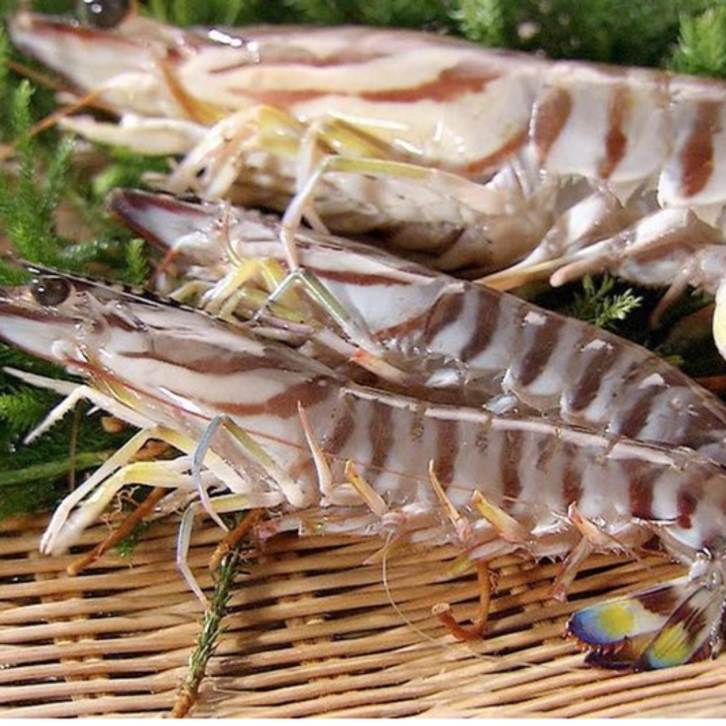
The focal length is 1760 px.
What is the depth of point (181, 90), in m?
0.456
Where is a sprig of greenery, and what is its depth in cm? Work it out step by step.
Pixel: (209, 634)
Opposite edges: (180, 717), (237, 546)
Apparent span = sqrt((237 - 180)^2 + (717 - 546)^2) = 180 px
Real span: about 3.7 cm
Depth = focal length * real span / apparent span = 1760 * 3.7 / 180 = 36.2 cm
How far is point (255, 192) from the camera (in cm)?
45.6
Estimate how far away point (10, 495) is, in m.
0.396
